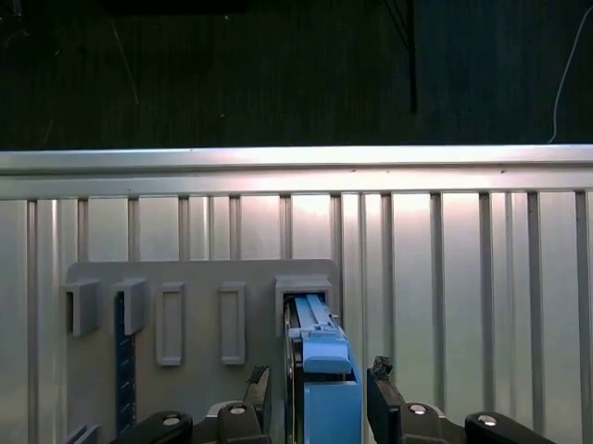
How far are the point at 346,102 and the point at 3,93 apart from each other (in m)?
1.033

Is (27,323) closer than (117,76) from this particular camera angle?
Yes

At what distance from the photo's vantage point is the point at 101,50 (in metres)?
1.088

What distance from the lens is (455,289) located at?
0.290 meters

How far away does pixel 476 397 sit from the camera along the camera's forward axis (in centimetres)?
28.8

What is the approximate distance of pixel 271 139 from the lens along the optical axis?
108.7 cm

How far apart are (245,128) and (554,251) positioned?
0.927 metres

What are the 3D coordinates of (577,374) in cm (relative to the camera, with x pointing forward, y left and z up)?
(29.0, -22.5, -11.9)

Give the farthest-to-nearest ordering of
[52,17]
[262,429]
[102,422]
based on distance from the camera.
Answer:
1. [52,17]
2. [102,422]
3. [262,429]

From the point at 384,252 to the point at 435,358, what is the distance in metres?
0.093

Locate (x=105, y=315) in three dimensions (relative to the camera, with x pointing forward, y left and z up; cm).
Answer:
(27.4, 14.4, -6.8)

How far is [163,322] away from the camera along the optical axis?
268mm

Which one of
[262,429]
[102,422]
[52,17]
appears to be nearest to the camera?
[262,429]

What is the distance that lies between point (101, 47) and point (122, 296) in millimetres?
1118

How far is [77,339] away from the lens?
10.80 inches

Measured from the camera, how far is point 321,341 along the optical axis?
136 millimetres

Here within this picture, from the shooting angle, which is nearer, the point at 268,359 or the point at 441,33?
the point at 268,359

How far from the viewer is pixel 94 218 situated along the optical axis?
0.283m

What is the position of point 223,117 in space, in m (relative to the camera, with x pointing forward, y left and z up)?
(1.087, 0.217, 0.325)

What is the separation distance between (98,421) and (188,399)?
0.229ft

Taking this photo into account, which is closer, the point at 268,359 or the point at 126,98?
the point at 268,359

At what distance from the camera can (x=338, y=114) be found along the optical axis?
3.594ft

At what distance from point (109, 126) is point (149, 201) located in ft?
3.139
